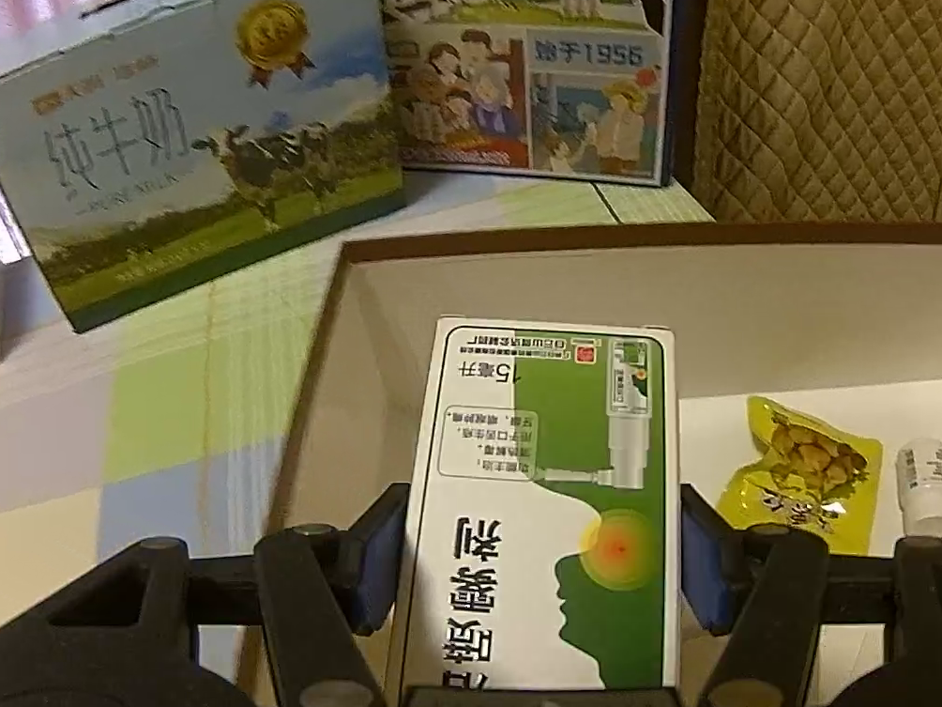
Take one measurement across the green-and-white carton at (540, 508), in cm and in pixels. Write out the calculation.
Physical size ≈ 5.3 cm
Endpoints: (410, 505), (679, 513)
Apparent size = √((679 − 410)² + (513 − 505)²) = 269 px
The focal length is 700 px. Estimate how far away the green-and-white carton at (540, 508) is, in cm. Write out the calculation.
Depth = focal length × physical size ÷ apparent size = 700 × 5.3 ÷ 269 = 13.8 cm
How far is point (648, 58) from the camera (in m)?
0.459
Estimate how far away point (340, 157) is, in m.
0.464
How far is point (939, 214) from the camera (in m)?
0.833
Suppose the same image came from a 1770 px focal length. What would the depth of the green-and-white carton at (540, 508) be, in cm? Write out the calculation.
Depth = focal length × physical size ÷ apparent size = 1770 × 5.3 ÷ 269 = 34.9 cm
